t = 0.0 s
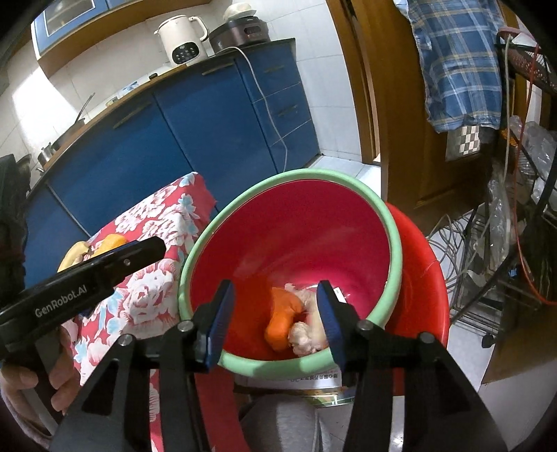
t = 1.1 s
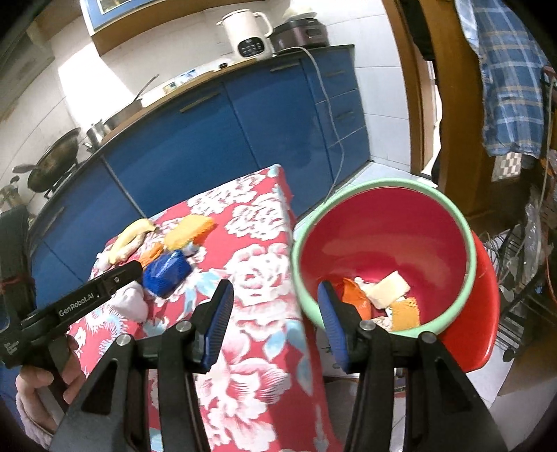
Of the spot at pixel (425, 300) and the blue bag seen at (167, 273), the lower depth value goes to the blue bag seen at (167, 273).
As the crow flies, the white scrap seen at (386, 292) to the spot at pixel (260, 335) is 11.9 in.
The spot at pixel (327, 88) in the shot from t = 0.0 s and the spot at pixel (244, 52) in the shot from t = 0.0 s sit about 18.6 in from each other.
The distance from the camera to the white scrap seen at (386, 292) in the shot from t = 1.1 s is 14.8 in.
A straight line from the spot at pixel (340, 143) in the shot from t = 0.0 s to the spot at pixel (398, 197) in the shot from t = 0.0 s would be 29.9 in long.
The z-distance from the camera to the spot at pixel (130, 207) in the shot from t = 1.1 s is 23.2 in.
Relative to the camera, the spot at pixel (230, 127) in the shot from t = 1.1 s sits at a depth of 26.8 in.
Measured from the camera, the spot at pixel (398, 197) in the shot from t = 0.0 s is 20.6 in away.
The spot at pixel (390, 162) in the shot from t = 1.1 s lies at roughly 45.4 in from the camera.
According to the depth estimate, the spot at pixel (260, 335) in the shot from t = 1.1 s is 7.4 in from the camera.
